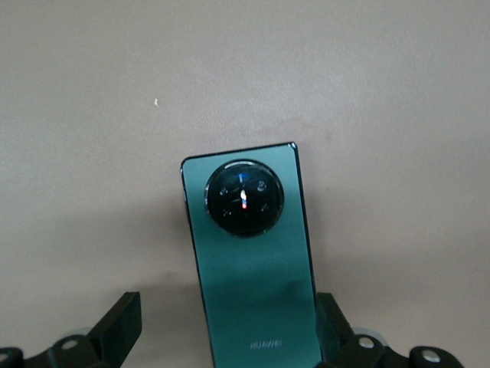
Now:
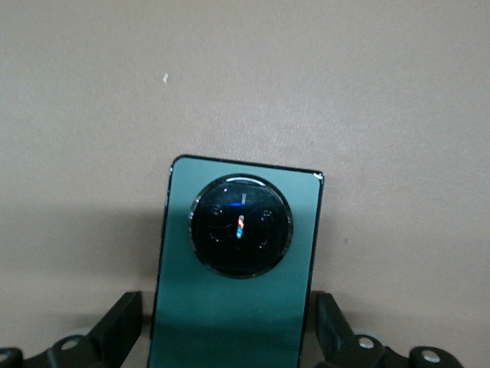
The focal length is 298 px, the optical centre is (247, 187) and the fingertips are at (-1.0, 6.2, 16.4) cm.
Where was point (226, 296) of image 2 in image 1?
[248, 252]
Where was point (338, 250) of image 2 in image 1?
[323, 197]
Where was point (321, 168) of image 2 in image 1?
[294, 138]
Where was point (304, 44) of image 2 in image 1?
[256, 44]
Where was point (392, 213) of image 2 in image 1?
[358, 158]
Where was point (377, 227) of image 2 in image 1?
[348, 172]
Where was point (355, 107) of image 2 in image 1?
[308, 83]
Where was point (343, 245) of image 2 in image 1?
[326, 192]
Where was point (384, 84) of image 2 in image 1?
[327, 58]
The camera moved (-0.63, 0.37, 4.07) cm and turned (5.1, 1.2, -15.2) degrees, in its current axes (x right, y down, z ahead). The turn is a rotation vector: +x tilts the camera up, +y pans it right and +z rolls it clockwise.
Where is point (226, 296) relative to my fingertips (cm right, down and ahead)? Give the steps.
Match in image 1: (248, 252)
Lens distortion: small
Corrected for the turn = (248, 252) rotated by (-5.1, -1.2, 15.2) degrees = (221, 277)
Disparity in y = 277 - 296 = -19 px
Pixels from centre = 277 - 187 = 90 px
Depth = (focal length * move down - pixels from centre * move ahead) / disparity = (298 * 0.37 - 90 * 4.07) / (-19) = (110.26 - 366.3) / (-19) = -256.04 / (-19) = 13.5 cm
Right of the camera = (x - centre x) * depth / focal length = (226 - 247) * 13.5 / 298 = -1.0 cm
Down from the camera = (y - centre y) * depth / focal length = (296 - 187) * 13.5 / 298 = 4.9 cm
Offset = (right, down, depth) - fingertips = (-1.0, 4.9, 13.5) - (-1.0, 6.2, 16.4) = (0.0, -1.3, -2.9) cm
Would the fingertips close on that exact spot? maybe
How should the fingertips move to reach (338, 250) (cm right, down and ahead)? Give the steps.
Match in image 1: (323, 197)
Lens distortion: small
Corrected for the turn = (323, 197) rotated by (-5.1, -1.2, 15.2) degrees = (308, 242)
Disparity in x = 308 - 338 = -30 px
Pixels from centre = 308 - 247 = 61 px
Depth = (focal length * move right - pixels from centre * move ahead) / disparity = (298 * (-0.63) - 61 * 4.07) / (-30) = (-187.74 - 248.27) / (-30) = -436.01 / (-30) = 14.5 cm
Right of the camera = (x - centre x) * depth / focal length = (338 - 247) * 14.5 / 298 = 4.4 cm
Down from the camera = (y - centre y) * depth / focal length = (250 - 187) * 14.5 / 298 = 3.1 cm
Offset = (right, down, depth) - fingertips = (4.4, 3.1, 14.5) - (-1.0, 6.2, 16.4) = (5.4, -3.1, -1.9) cm
Would the fingertips close on that exact spot? no
